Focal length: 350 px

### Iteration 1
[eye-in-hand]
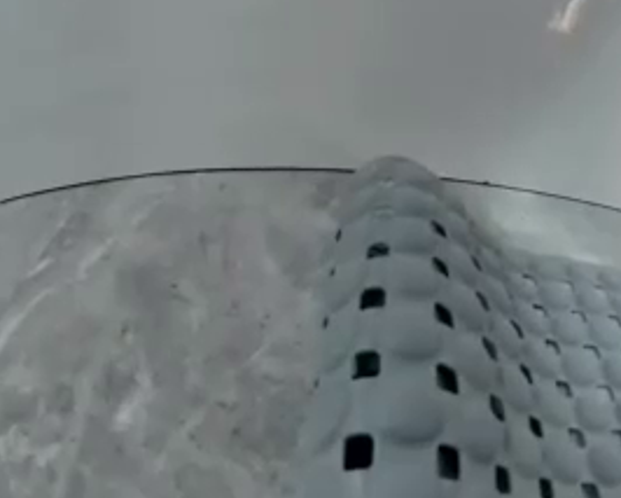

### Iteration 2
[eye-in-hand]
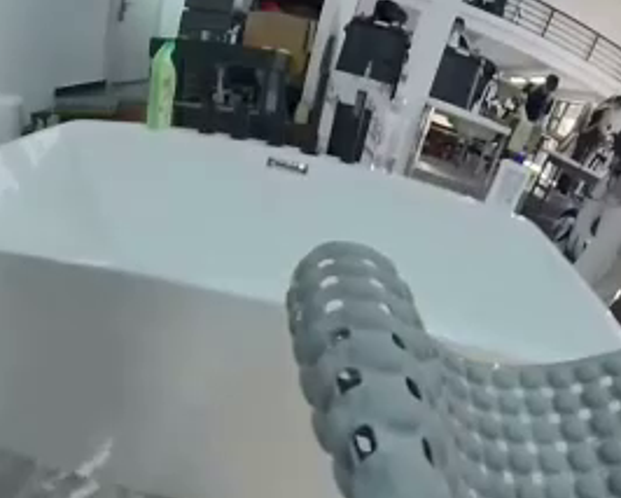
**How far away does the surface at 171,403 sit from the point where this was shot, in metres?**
The z-distance from the camera to the surface at 171,403 is 0.52 meters.

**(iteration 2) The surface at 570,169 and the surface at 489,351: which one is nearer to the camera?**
Of the surface at 489,351 and the surface at 570,169, the one nearer the lens is the surface at 489,351.

